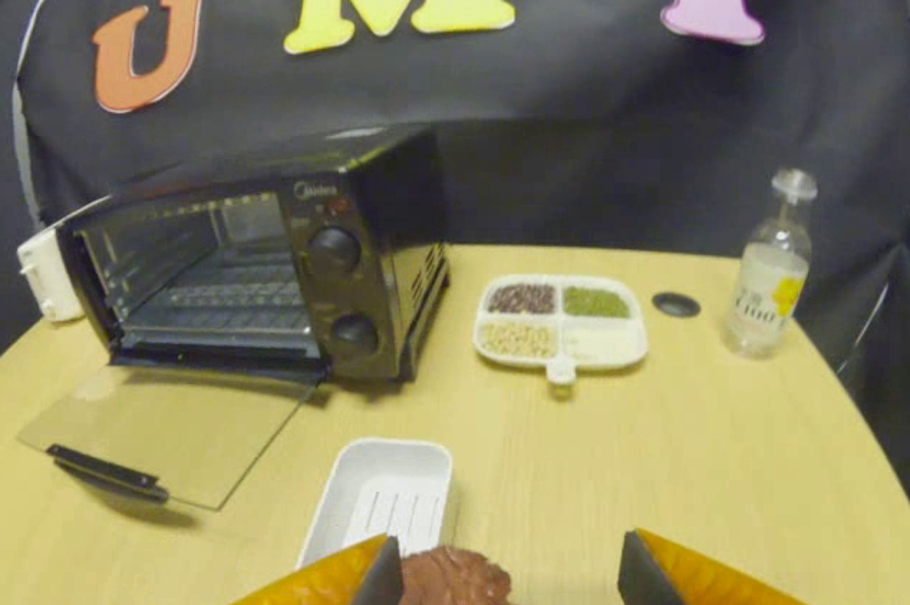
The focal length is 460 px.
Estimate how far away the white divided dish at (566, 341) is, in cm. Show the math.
True size ~ 15.6 cm
Edges: (474, 327), (645, 332)
Size in pixels = sqrt((645 - 474)**2 + (332 - 327)**2) = 171 px
Distance = focal length * true size / size in pixels = 460 * 15.6 / 171 = 42.0 cm
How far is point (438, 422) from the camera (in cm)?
34.3
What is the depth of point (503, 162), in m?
0.61
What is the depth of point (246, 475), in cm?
28.6
